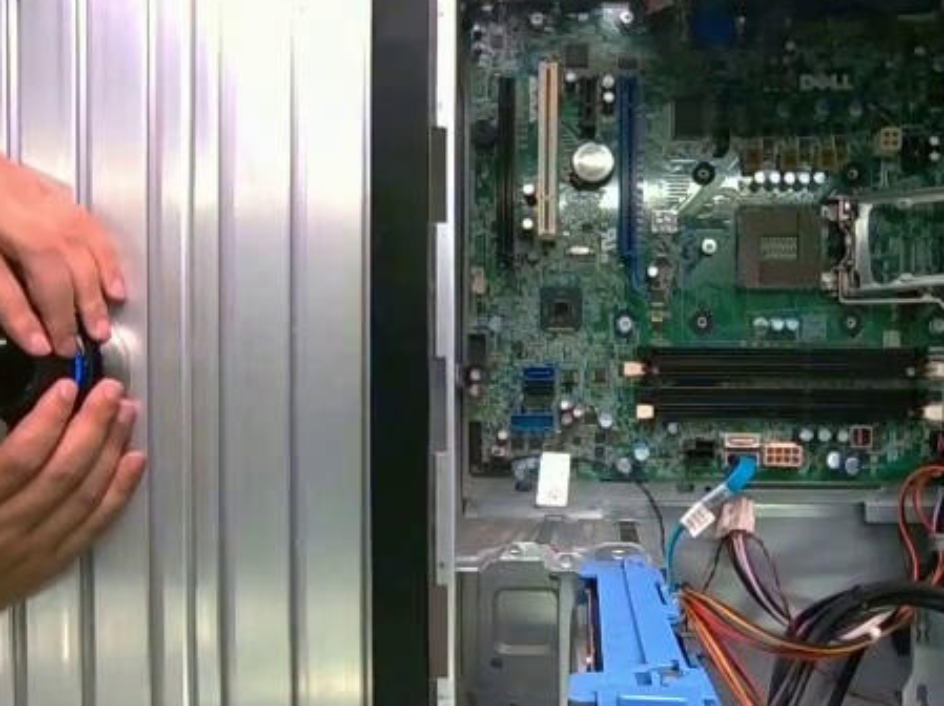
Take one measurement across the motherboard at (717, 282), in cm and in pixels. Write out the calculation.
Physical size ≈ 22.7 cm
Opposite edges: (711, 475), (725, 28)
Apparent size = √((725 − 711)² + (475 − 28)²) = 447 px
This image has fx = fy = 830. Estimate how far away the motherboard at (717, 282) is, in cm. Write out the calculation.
Depth = focal length × physical size ÷ apparent size = 830 × 22.7 ÷ 447 = 42.1 cm
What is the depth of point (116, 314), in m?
0.454
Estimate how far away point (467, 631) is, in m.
0.446
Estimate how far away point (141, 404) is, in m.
0.455
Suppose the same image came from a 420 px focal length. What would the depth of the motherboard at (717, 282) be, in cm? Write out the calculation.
Depth = focal length × physical size ÷ apparent size = 420 × 22.7 ÷ 447 = 21.3 cm
